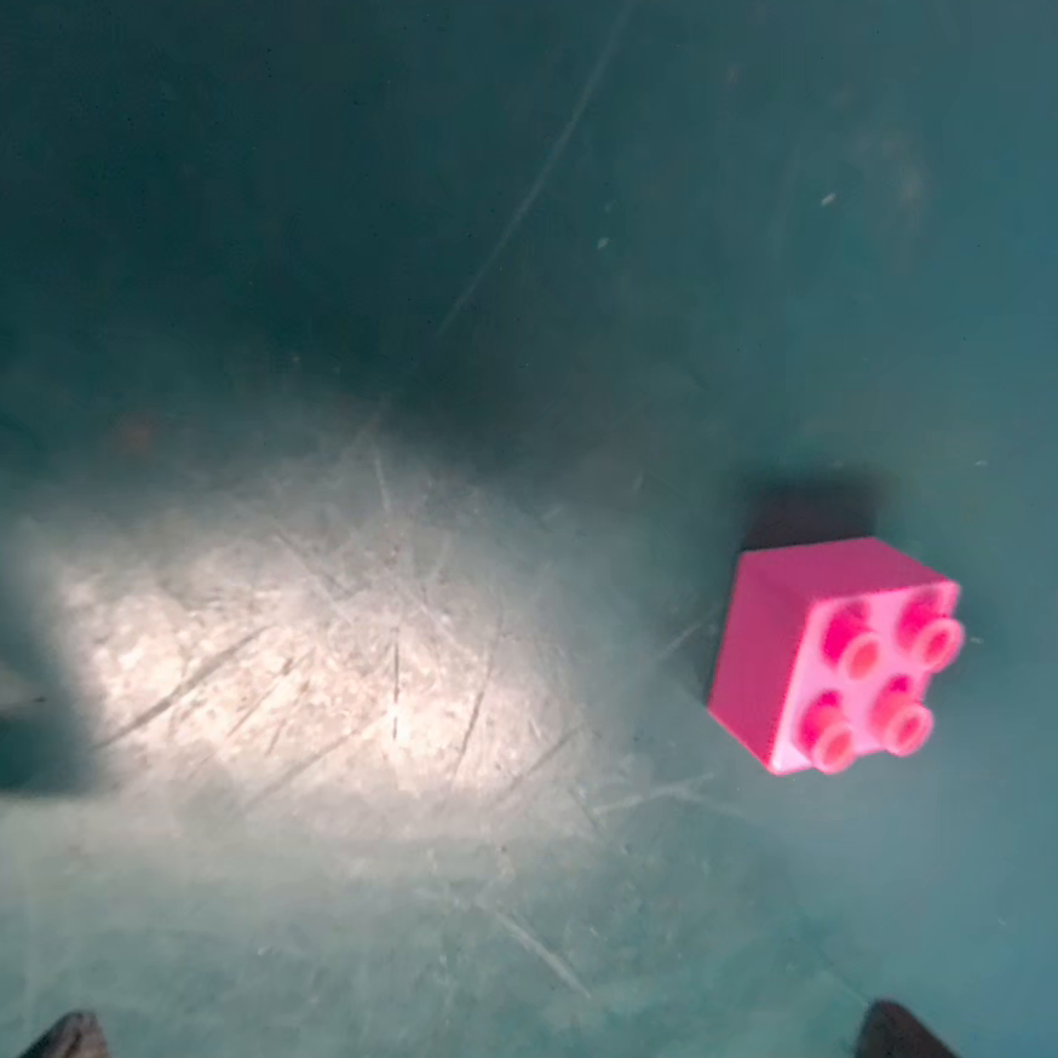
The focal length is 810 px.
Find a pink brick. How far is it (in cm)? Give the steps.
Position in the image: (838, 642)
Edge pixels: (816, 767), (864, 538)
Size in pixels = sqrt((864 - 816)^2 + (767 - 538)^2) = 234 px
True size ≈ 3.9 cm
Distance from the camera = focal length * true size / size in pixels = 810 * 3.9 / 234 = 13.5 cm
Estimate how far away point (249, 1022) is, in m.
0.143
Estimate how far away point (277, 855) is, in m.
0.130
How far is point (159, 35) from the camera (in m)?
0.081
